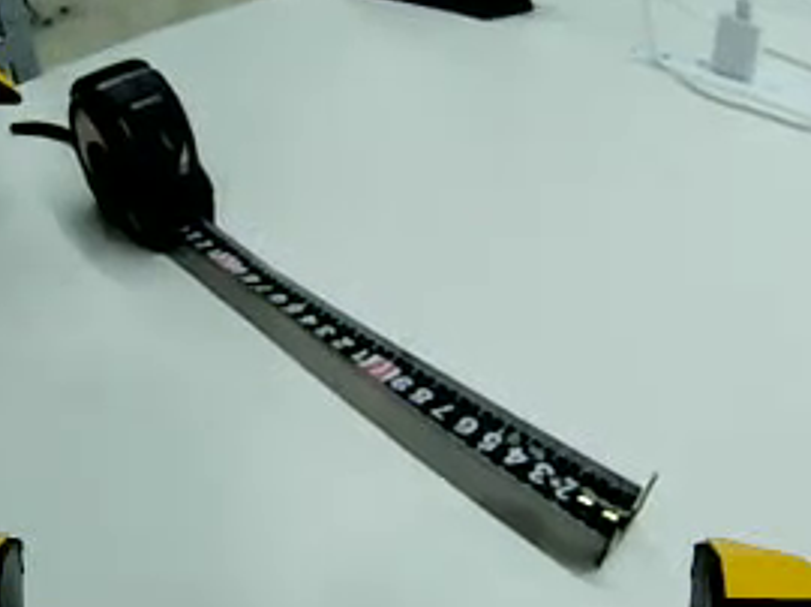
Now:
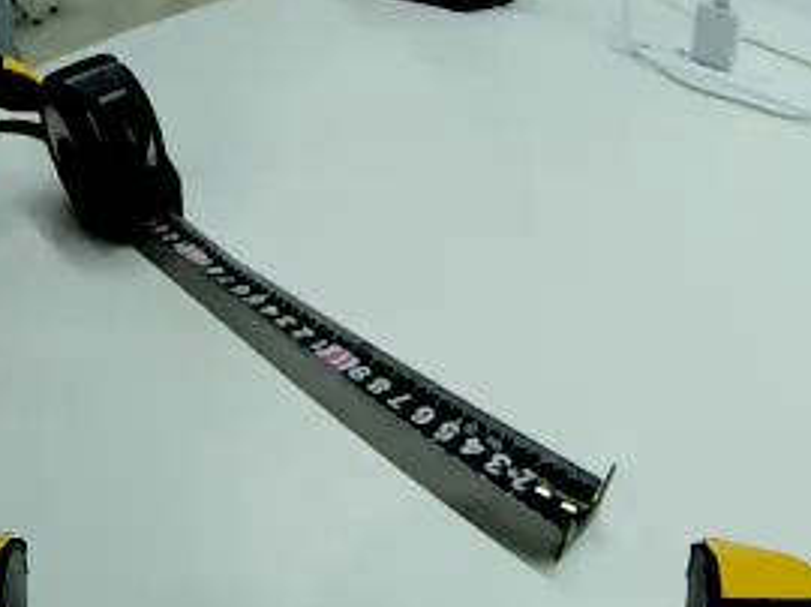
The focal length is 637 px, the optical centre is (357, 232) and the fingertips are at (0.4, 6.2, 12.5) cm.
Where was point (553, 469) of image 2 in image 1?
[594, 478]
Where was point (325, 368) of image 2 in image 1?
[367, 377]
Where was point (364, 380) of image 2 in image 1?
[407, 390]
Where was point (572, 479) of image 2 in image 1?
[613, 488]
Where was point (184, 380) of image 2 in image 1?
[222, 387]
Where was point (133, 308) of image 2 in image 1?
[164, 312]
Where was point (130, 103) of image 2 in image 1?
[164, 109]
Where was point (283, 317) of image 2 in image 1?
[322, 326]
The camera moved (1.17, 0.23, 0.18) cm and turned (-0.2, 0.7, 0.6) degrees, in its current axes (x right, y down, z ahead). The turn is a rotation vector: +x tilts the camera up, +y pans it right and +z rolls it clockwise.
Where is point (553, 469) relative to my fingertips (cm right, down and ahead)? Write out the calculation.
In image 1: (594, 478)
Lens distortion: too large to triangulate
Estimated depth ≈ 16.8 cm
Right of the camera ≈ 5.6 cm
Down from the camera ≈ 6.8 cm
Offset = (right, down, depth) − fingertips = (5.6, 6.8, 16.8) − (0.4, 6.2, 12.5) = (5.2, 0.6, 4.3) cm
Between the fingers? no
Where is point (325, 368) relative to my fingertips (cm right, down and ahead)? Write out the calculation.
In image 1: (367, 377)
Lens distortion: small
Without the rotation = (367, 377) rotated by (0.2, -0.7, -0.6) degrees = (361, 375)
Shift in x = 361 − 325 = 36 px
Pixels from centre = 361 − 357 = 4 px
Depth = (focal length × move right − pixels from centre × move ahead) / shift = (637 × 1.17 − 4 × 0.18) / 36 = (745.29 − 0.72) / 36 = 744.57 / 36 = 20.7 cm
Right of the camera = (x − centre x) × depth / focal length = (325 − 357) × 20.7 / 637 = -1.0 cm
Down from the camera = (y − centre y) × depth / focal length = (368 − 232) × 20.7 / 637 = 4.4 cm
Offset = (right, down, depth) − fingertips = (-1.0, 4.4, 20.7) − (0.4, 6.2, 12.5) = (-1.4, -1.8, 8.2) cm
Between the fingers? no
